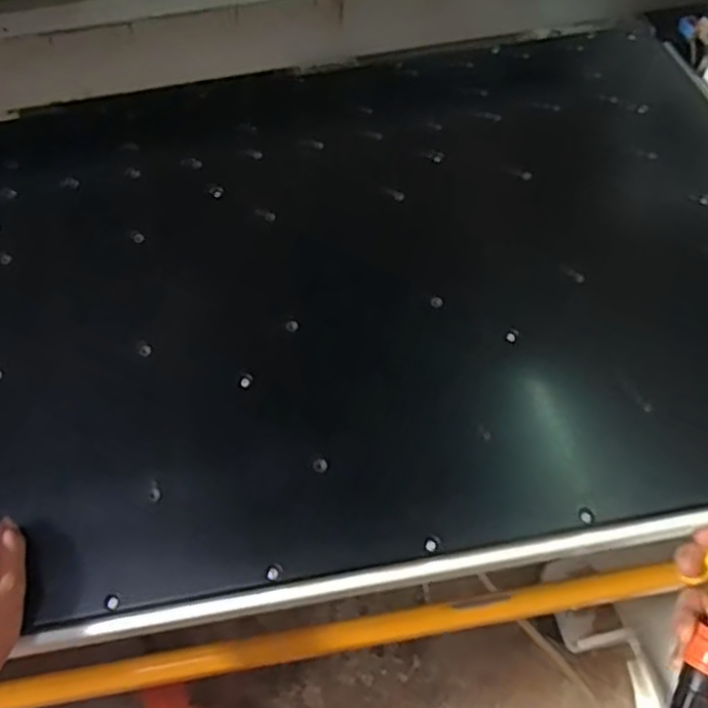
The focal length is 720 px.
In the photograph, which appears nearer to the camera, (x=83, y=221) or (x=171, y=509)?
(x=171, y=509)

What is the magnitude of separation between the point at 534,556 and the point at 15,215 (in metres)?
0.616

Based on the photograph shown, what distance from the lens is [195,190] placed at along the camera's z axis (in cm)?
76.8

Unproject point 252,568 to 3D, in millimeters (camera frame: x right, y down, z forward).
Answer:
(-85, 169, 586)

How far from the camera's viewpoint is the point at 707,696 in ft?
1.603

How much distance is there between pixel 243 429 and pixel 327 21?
2.533 ft

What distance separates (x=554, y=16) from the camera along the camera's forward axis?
1.207 m

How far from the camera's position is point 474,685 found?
1423 mm

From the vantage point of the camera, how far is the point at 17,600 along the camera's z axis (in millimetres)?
526

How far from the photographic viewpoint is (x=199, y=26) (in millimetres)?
1071

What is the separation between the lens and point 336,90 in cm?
84.2

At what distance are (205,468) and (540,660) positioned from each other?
1.042m

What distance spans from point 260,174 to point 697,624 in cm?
56.8

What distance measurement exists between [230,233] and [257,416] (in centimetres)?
21.4

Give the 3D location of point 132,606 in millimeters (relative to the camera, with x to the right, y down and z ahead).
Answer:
(-176, 195, 566)

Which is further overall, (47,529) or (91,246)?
(91,246)

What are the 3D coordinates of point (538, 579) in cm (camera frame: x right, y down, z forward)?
(17.9, 22.2, 77.5)

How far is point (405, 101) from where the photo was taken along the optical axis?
0.842 metres

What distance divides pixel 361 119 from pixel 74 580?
0.571 meters

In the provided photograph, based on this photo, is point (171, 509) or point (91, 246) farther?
point (91, 246)

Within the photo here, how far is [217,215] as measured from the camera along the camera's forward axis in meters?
0.755
